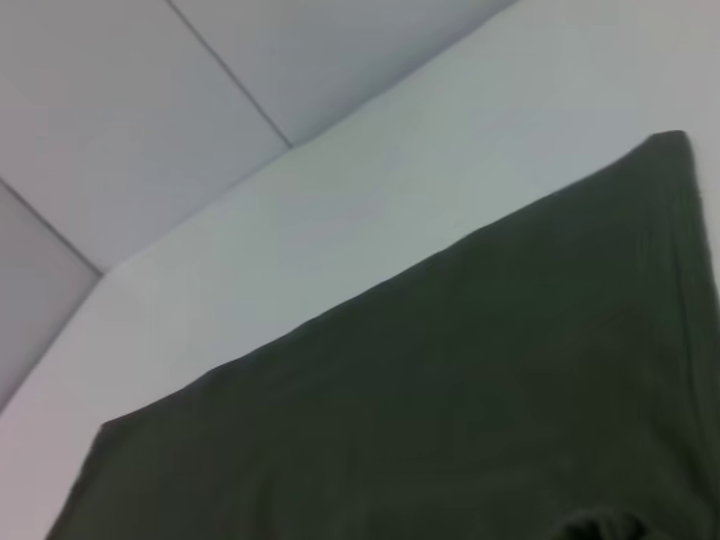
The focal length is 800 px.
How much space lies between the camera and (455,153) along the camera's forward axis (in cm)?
67.0

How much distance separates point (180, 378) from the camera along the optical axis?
0.704 metres

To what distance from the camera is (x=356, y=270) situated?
0.621 m

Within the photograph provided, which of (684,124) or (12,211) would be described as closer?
(684,124)

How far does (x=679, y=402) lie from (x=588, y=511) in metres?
0.055

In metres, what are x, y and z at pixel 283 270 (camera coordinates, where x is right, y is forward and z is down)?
(-0.071, 0.738, 0.000)

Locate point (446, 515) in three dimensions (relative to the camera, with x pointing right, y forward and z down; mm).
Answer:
(37, 347, 105)

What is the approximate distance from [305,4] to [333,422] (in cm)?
63.4

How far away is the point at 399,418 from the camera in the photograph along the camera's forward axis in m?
0.427

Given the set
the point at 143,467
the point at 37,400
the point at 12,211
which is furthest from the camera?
the point at 12,211

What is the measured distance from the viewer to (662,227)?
39.7 centimetres

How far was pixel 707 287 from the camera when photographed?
34.5 centimetres

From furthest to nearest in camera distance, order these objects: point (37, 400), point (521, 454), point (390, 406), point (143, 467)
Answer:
1. point (37, 400)
2. point (143, 467)
3. point (390, 406)
4. point (521, 454)

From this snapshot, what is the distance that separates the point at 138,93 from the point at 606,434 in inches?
35.78

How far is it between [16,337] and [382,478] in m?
0.889

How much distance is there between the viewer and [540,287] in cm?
43.1

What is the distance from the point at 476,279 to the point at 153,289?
0.622 metres

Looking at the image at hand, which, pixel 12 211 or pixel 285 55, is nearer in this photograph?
pixel 285 55

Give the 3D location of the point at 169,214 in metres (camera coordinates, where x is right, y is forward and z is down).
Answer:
(-0.282, 1.199, -0.083)

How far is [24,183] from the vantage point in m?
1.217

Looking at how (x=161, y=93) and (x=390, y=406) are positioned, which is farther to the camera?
(x=161, y=93)

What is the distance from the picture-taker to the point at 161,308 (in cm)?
92.3

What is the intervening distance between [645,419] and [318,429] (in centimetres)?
21.6
